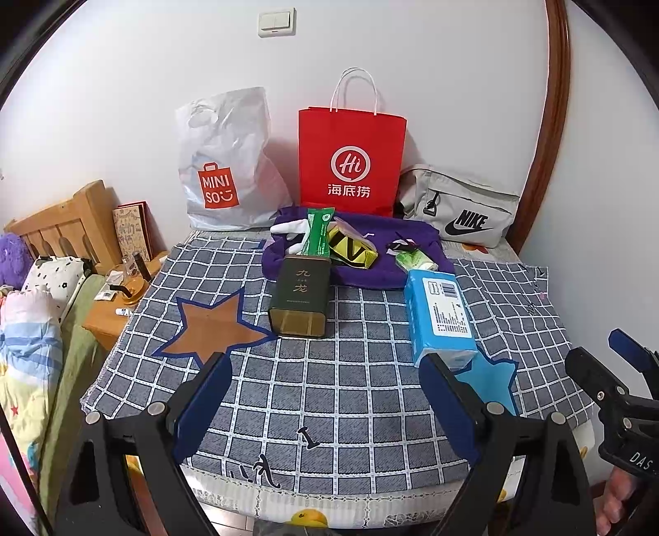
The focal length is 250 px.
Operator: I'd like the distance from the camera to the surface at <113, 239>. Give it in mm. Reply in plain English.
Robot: I'd estimate 676mm.
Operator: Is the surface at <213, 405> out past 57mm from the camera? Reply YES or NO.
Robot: YES
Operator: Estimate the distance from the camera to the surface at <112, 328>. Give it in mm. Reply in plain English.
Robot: 526mm, roughly.
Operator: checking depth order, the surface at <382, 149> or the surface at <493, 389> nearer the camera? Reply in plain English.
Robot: I'd say the surface at <493, 389>.
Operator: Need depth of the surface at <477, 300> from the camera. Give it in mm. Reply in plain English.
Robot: I'd say 434mm.
